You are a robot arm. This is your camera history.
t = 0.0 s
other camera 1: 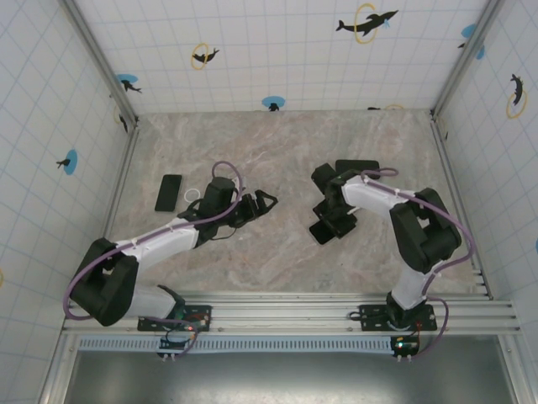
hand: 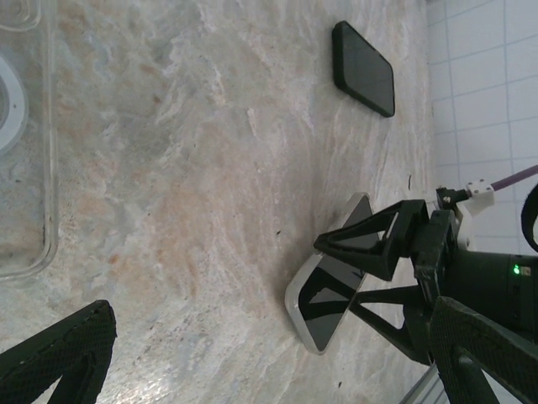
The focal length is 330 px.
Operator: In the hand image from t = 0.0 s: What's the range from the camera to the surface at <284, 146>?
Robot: 27.9 cm
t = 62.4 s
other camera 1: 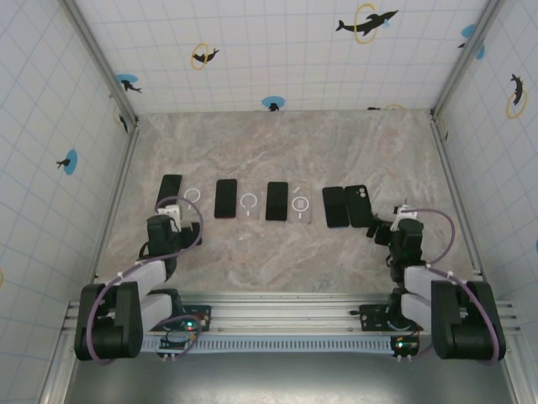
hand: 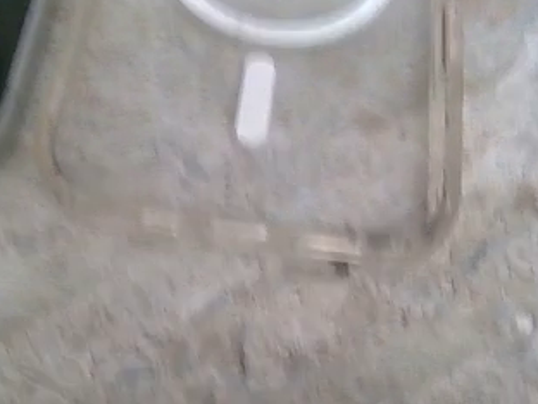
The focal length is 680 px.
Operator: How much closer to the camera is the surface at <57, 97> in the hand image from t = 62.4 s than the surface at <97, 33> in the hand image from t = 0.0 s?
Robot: 3.9 cm
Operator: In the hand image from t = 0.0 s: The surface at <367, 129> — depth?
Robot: 40.0 cm
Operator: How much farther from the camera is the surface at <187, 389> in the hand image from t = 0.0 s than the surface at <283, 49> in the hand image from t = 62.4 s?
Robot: 5.3 cm
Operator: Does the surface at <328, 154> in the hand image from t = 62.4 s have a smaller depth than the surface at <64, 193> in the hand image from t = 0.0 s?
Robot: yes
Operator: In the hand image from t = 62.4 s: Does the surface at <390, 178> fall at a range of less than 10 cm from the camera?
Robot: no
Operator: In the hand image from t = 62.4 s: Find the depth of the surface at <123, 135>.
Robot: 12.8 cm
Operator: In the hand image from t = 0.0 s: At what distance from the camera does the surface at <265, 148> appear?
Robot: 26.1 cm
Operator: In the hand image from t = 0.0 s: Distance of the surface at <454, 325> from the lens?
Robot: 8.3 cm
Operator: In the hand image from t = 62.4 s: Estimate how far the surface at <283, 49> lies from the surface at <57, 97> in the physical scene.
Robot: 4.7 cm
